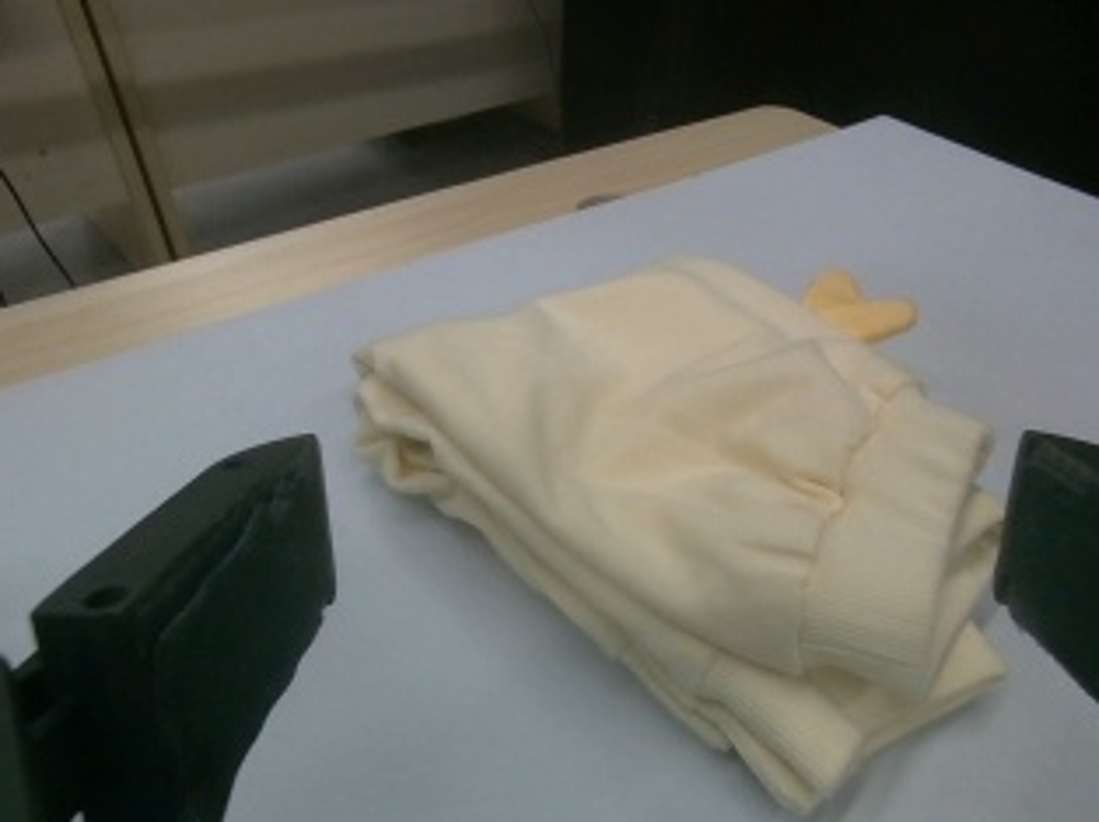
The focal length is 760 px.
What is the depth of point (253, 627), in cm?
7.5
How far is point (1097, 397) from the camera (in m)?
0.329
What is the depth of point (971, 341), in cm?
35.5
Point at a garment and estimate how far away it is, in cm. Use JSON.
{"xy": [684, 487], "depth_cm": 21.7}
